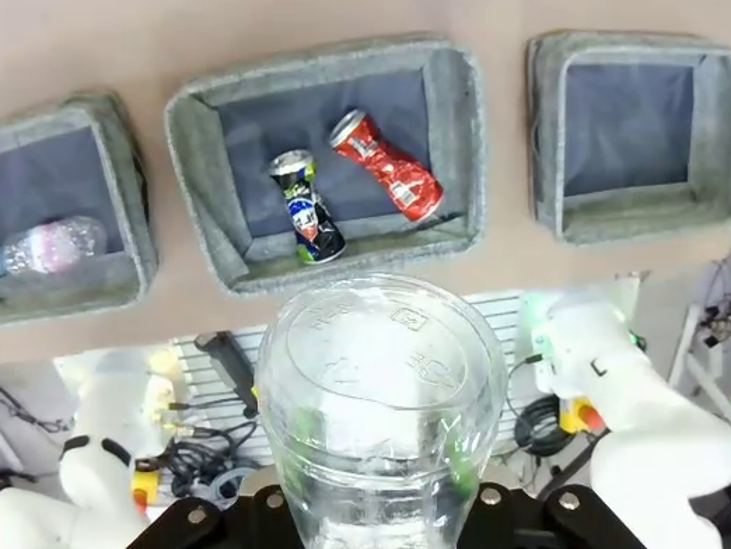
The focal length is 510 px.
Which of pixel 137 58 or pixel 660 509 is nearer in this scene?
pixel 137 58

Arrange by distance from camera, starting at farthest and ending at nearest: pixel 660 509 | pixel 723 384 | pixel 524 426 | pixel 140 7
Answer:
pixel 723 384
pixel 524 426
pixel 660 509
pixel 140 7

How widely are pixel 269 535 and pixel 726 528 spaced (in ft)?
10.784

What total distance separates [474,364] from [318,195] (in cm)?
44.6

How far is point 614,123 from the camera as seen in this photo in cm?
53.5

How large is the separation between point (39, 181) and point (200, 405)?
0.506 metres

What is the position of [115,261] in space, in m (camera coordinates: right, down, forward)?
(-0.297, -0.019, 0.554)

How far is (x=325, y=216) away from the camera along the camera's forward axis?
1.735 feet

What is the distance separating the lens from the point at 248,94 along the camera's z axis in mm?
482

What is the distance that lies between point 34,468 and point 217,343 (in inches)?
77.94

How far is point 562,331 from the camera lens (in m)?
0.799

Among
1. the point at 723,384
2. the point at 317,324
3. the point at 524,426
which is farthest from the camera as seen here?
the point at 723,384

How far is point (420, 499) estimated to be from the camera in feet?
0.292

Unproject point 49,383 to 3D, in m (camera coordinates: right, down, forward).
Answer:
(-1.252, 0.415, 1.705)

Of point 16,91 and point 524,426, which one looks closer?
point 16,91

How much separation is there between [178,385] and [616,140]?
0.774 metres

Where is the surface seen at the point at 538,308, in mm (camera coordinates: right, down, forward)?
(299, 57, 841)

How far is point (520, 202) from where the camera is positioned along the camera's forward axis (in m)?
0.584

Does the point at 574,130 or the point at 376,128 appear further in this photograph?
the point at 574,130

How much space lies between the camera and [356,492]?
8.8cm

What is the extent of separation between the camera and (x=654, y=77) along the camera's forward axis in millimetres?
506

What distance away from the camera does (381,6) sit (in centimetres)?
45.9

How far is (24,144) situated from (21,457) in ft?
7.095
